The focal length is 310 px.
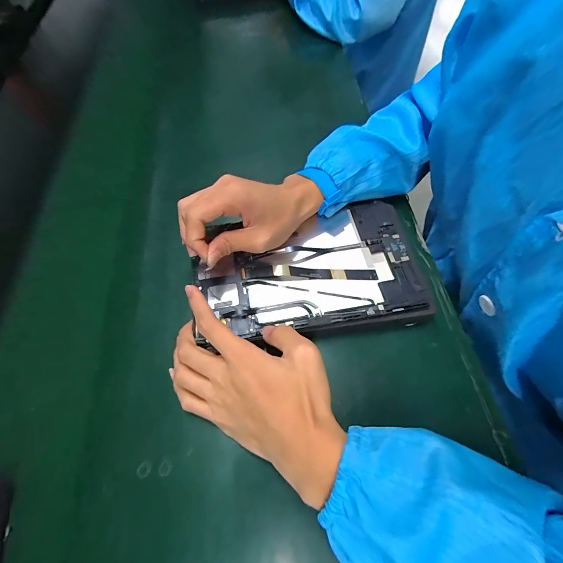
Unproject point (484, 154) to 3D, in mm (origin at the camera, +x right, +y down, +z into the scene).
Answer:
(166, -104, 256)

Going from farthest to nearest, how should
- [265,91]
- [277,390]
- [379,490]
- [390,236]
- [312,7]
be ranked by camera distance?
[265,91], [312,7], [390,236], [277,390], [379,490]

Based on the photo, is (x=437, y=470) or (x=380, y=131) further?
(x=380, y=131)

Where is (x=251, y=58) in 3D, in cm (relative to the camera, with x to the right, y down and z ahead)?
(-8.2, -61.9, 86.7)

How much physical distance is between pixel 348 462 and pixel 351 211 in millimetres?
280

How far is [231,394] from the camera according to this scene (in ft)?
0.871

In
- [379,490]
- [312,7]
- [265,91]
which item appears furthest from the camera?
[265,91]

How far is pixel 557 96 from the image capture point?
191 millimetres

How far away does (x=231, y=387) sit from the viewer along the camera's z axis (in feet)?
0.873

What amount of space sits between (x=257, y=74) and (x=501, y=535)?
106.9 cm

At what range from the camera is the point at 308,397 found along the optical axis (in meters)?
0.246

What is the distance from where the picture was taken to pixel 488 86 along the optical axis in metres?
0.239

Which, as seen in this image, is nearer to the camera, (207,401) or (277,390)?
(277,390)

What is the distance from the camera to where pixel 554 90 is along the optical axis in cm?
19.2

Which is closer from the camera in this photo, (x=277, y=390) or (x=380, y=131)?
(x=277, y=390)

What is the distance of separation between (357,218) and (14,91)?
3.360 feet

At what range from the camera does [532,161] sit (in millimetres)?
211

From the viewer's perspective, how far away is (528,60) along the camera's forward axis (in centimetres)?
20.3

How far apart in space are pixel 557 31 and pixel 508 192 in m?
0.096

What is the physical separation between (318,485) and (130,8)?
1.450 metres

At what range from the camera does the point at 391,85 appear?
0.883 meters

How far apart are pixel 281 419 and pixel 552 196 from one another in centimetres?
23.8

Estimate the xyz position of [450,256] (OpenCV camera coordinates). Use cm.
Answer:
(18.9, -2.8, 34.9)
